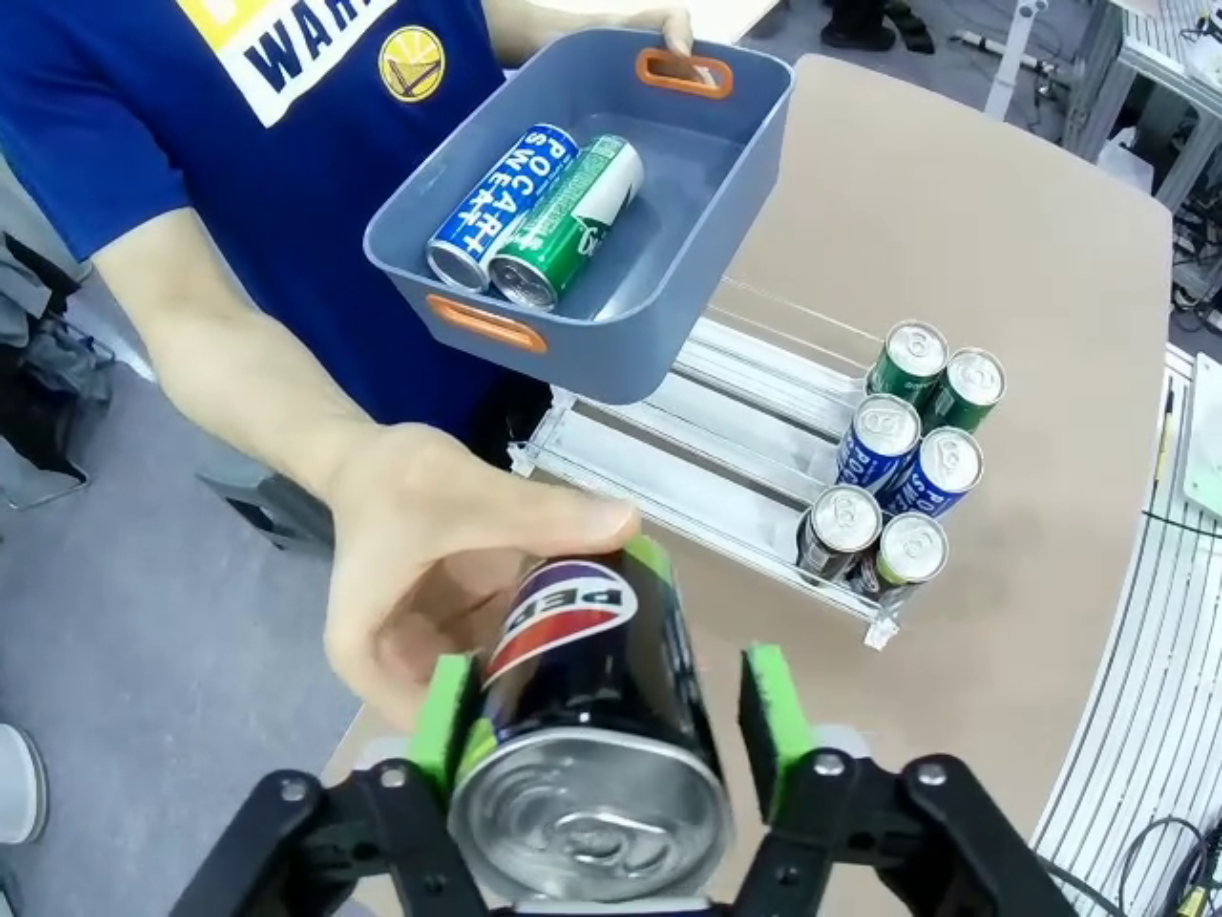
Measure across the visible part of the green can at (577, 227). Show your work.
Actual span ≈ 4.7 cm
Edge pixels: (542, 200), (599, 245)
Span in the image = √((599 − 542)² + (245 − 200)²) = 73 px
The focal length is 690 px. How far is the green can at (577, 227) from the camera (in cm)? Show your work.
Depth = focal length × actual span / span in the image = 690 × 4.7 / 73 = 44.4 cm
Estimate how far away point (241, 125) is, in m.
0.39
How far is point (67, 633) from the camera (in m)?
1.60
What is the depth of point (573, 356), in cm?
38.1
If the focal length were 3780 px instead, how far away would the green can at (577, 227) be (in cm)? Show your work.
Depth = focal length × actual span / span in the image = 3780 × 4.7 / 73 = 243.4 cm
